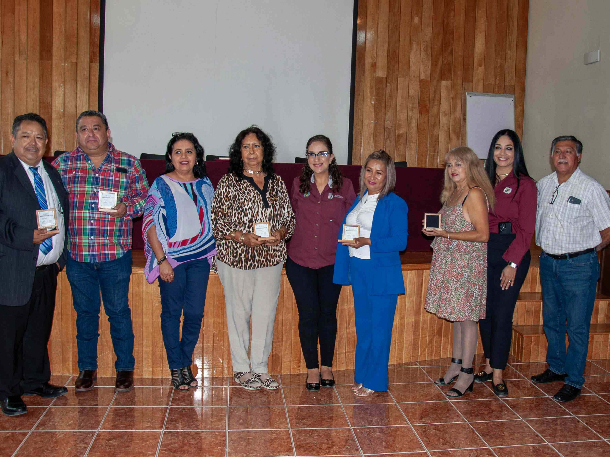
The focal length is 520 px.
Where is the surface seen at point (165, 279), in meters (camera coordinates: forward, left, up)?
(3.02, 0.82, -0.30)

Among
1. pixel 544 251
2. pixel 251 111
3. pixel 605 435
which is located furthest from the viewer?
pixel 251 111

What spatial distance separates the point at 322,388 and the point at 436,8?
5610 mm

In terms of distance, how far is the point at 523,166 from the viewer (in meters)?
3.18

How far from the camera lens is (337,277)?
3.11m

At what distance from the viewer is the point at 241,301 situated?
310 cm

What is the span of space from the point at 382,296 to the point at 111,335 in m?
1.70

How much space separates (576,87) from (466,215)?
356 centimetres

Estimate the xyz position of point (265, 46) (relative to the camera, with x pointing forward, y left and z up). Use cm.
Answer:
(661, 50, 233)

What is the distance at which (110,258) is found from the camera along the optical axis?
118 inches

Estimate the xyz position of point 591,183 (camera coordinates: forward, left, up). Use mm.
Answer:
(3242, -1767, 276)

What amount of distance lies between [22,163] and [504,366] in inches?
122

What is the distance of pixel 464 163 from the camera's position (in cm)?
307

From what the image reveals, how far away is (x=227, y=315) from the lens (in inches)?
124

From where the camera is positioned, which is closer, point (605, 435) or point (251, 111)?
point (605, 435)

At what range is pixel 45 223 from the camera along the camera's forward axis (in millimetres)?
2617

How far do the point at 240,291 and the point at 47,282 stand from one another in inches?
43.2

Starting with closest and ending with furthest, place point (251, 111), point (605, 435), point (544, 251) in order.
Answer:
1. point (605, 435)
2. point (544, 251)
3. point (251, 111)

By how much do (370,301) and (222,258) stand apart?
93 centimetres

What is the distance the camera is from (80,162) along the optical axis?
9.80 ft

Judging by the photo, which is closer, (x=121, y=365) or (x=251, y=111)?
(x=121, y=365)

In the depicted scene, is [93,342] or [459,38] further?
[459,38]

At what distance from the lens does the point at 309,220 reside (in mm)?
3136
